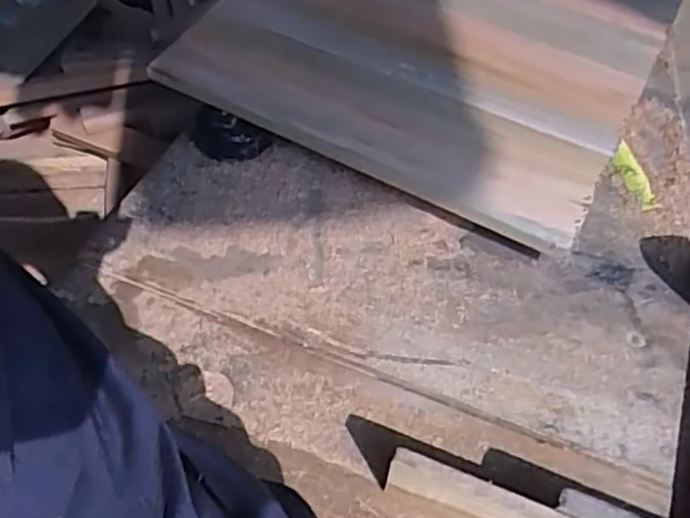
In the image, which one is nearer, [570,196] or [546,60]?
[570,196]

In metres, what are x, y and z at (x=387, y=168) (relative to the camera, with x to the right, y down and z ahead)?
(0.032, -0.069, 0.521)

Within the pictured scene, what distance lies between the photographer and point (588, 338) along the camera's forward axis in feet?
1.56

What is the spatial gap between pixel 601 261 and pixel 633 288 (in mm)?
29

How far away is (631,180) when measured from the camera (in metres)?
0.56

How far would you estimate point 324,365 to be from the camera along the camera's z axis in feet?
1.53

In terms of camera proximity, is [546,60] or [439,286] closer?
[439,286]

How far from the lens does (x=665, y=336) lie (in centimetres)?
47.9

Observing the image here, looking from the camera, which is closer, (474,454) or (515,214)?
(474,454)

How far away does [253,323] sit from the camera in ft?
1.59

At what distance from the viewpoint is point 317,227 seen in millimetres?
537

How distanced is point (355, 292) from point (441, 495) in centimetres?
16.2

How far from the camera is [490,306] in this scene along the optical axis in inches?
19.35

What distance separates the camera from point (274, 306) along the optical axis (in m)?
0.49

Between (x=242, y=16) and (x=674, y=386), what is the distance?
0.47 meters

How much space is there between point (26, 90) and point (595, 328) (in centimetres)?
144.9

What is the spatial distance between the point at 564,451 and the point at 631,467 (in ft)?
0.12

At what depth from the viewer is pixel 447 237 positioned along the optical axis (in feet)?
1.75

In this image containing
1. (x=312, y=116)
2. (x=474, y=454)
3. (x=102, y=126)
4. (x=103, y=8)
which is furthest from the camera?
(x=103, y=8)

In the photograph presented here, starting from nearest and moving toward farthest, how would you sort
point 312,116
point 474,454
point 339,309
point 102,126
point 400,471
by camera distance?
1. point 400,471
2. point 474,454
3. point 339,309
4. point 312,116
5. point 102,126

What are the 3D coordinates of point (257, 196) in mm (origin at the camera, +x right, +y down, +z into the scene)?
(-71, -51, 557)

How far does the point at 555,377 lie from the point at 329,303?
0.16 m

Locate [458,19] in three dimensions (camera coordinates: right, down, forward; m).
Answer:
(0.101, -0.214, 0.610)
